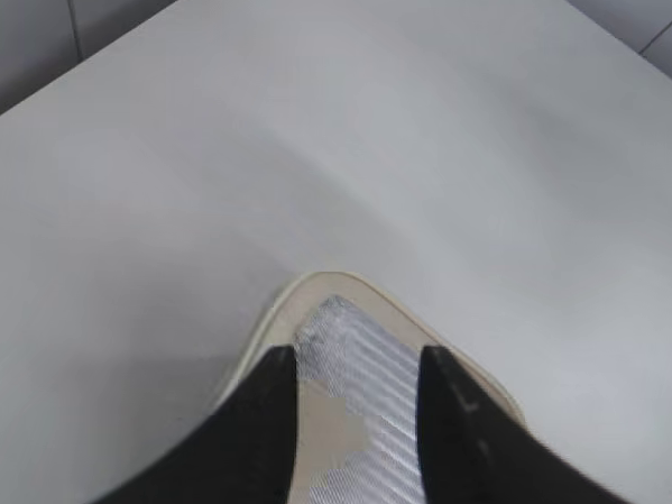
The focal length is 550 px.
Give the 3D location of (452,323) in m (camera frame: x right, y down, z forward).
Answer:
(0.094, 0.058, 0.444)

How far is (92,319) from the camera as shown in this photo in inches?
14.50

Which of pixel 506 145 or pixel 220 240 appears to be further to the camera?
pixel 506 145

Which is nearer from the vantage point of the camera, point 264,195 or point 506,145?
point 264,195

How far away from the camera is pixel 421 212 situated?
18.70 inches

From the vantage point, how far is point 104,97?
43.1cm

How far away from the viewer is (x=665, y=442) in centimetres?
45.4

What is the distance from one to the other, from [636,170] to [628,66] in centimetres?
14.5

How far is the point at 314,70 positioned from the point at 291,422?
1.447 ft

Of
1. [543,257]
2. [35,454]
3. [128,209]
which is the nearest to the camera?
[35,454]

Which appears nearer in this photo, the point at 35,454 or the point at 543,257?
the point at 35,454

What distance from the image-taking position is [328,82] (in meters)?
0.500

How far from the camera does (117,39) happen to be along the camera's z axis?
1.492 feet

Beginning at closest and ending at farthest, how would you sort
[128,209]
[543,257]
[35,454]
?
[35,454] → [128,209] → [543,257]

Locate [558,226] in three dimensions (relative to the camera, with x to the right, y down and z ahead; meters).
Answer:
(0.206, -0.024, 0.511)

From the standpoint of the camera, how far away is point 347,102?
0.497 metres

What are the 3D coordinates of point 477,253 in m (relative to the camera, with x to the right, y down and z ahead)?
(0.122, 0.001, 0.476)

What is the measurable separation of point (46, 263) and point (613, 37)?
64.1 centimetres

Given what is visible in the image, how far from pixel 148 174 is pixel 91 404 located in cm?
16.8

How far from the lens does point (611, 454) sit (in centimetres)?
43.7

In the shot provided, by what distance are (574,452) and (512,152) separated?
0.270 metres

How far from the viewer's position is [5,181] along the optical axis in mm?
385

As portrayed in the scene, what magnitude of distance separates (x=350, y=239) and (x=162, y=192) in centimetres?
14.9
